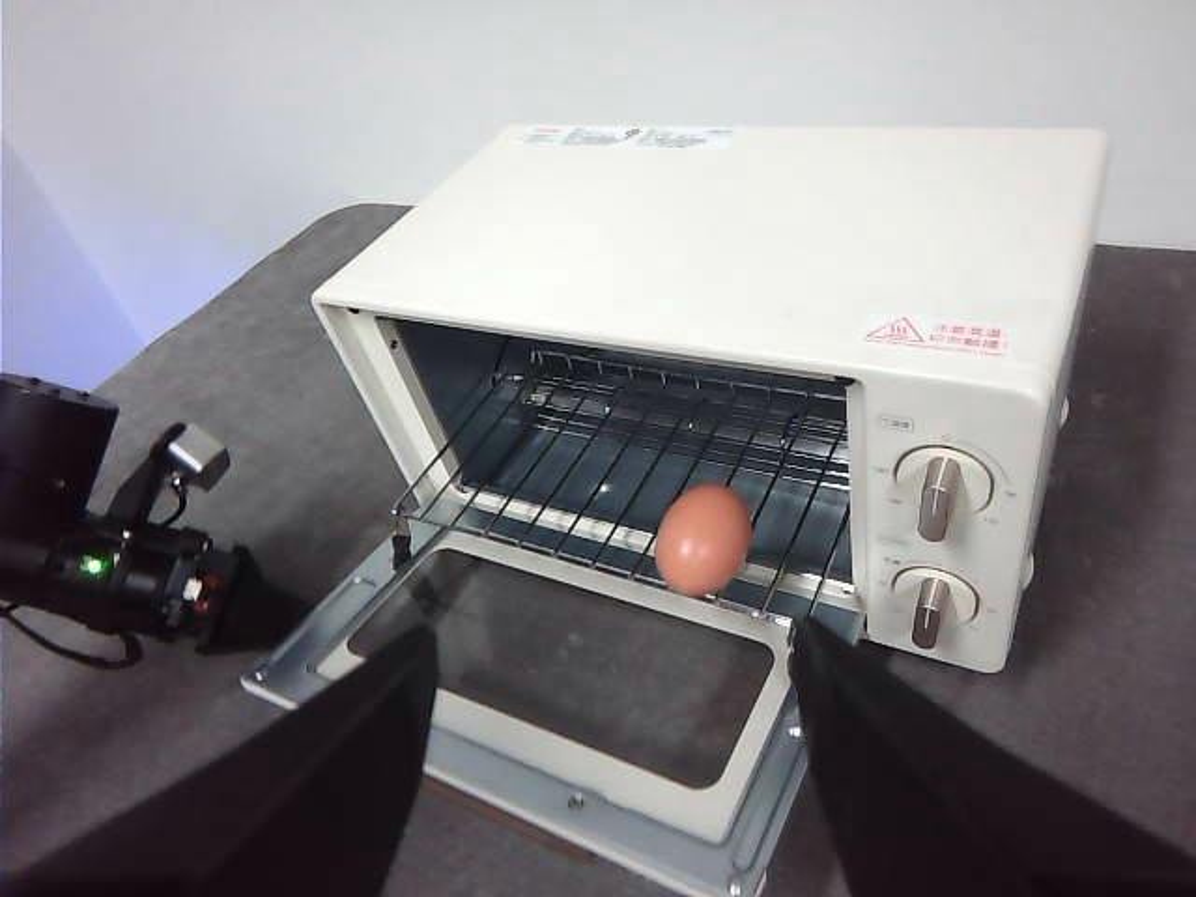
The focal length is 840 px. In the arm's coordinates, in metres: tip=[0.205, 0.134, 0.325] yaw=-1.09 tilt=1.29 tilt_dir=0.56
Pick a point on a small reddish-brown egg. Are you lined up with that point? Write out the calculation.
Small reddish-brown egg: at (705, 539)
Spot straight below the gripper: below the picture
Gap right in the picture ≈ -0.003 m
Gap up in the picture ≈ 0.216 m
Picture right, in the arm's axes = (cos(yaw), sin(yaw)) = (cos(-1.09), sin(-1.09)) = (0.462, -0.887)
Picture up, in the arm's axes = (-sin(yaw), cos(yaw)) = (0.887, 0.462)
Move = gap right · picture right + gap up · picture up = -0.003 · (0.462, -0.887) + 0.216 · (0.887, 0.462) = (0.190, 0.102) m
Goal = tip + move = (0.205, 0.134) + (0.190, 0.102) = (0.395, 0.236) m
Length of the move = √(0.190² + 0.102²) = 0.216 m
Lined up (within 0.02 m)? 0.216 ≥ 0.02, so no
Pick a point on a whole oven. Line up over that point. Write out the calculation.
Whole oven: at (785, 225)
Spot straight below the gripper: below the picture
Gap right in the picture ≈ 0.062 m
Gap up in the picture ≈ 0.304 m
Picture right, in the arm's axes = (cos(yaw), sin(yaw)) = (cos(-1.09), sin(-1.09)) = (0.462, -0.887)
Picture up, in the arm's axes = (-sin(yaw), cos(yaw)) = (0.887, 0.462)
Move = gap right · picture right + gap up · picture up = 0.062 · (0.462, -0.887) + 0.304 · (0.887, 0.462) = (0.298, 0.085) m
Goal = tip + move = (0.205, 0.134) + (0.298, 0.085) = (0.503, 0.219) m
Length of the move = √(0.298² + 0.085²) = 0.310 m
Lined up already (within 0.02 m)? 0.310 ≥ 0.02, so no
